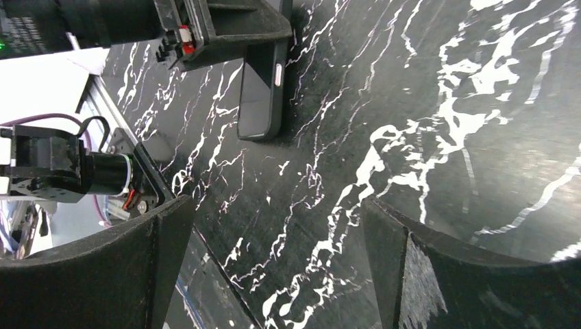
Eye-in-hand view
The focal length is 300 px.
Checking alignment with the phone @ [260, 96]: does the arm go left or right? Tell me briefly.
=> The phone @ [260, 96]? left.
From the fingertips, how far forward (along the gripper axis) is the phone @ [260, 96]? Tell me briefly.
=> 14.1 cm more.
